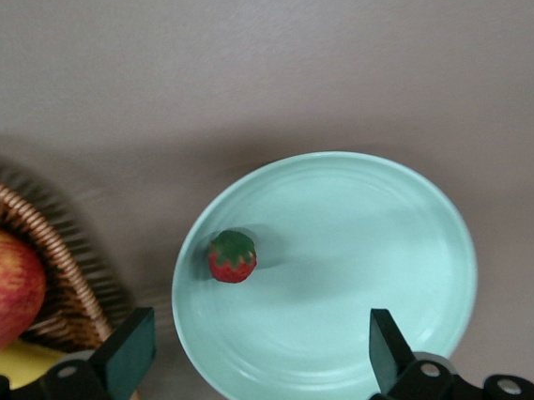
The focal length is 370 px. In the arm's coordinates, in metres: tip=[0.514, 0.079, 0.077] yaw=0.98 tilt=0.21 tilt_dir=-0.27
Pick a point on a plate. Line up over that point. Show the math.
Plate: at (358, 231)
Going straight down, the gripper lands at: (262, 236)
Error right in the image: about 0.066 m
Error up in the image: about 0.000 m
Image right, in the arm's axes = (cos(yaw), sin(yaw)) = (cos(0.98), sin(0.98)) = (0.557, 0.830)
Image up, in the arm's axes = (-sin(yaw), cos(yaw)) = (-0.830, 0.557)
Move = error right * image right + error up * image up = 0.066 * (0.557, 0.830) + 0.000 * (-0.830, 0.557) = (0.037, 0.055) m
Goal = tip + move = (0.514, 0.079) + (0.037, 0.055) = (0.551, 0.134) m
Distance to move = sqrt(0.037^2 + 0.055^2) = 0.066 m
Lined up to begin with (within 0.02 m)? 0.066 >= 0.02, so no
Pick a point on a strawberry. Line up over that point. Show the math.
Strawberry: at (233, 255)
Going straight down, the gripper lands at: (262, 236)
Error right in the image: about -0.018 m
Error up in the image: about 0.000 m
Image right, in the arm's axes = (cos(yaw), sin(yaw)) = (cos(0.98), sin(0.98)) = (0.557, 0.830)
Image up, in the arm's axes = (-sin(yaw), cos(yaw)) = (-0.830, 0.557)
Move = error right * image right + error up * image up = -0.018 * (0.557, 0.830) + 0.000 * (-0.830, 0.557) = (-0.010, -0.015) m
Goal = tip + move = (0.514, 0.079) + (-0.010, -0.015) = (0.504, 0.064) m
Distance to move = sqrt((-0.010)^2 + (-0.015)^2) = 0.018 m
Lined up to begin with (within 0.02 m)? 0.018 < 0.02, so yes
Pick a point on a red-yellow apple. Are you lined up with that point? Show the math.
Red-yellow apple: at (7, 283)
Going straight down, the gripper lands at: (262, 236)
Error right in the image: about -0.133 m
Error up in the image: about 0.003 m
Image right, in the arm's axes = (cos(yaw), sin(yaw)) = (cos(0.98), sin(0.98)) = (0.557, 0.830)
Image up, in the arm's axes = (-sin(yaw), cos(yaw)) = (-0.830, 0.557)
Move = error right * image right + error up * image up = -0.133 * (0.557, 0.830) + 0.003 * (-0.830, 0.557) = (-0.077, -0.109) m
Goal = tip + move = (0.514, 0.079) + (-0.077, -0.109) = (0.437, -0.030) m
Distance to move = sqrt((-0.077)^2 + (-0.109)^2) = 0.133 m
Lined up (within 0.02 m)? 0.133 >= 0.02, so no
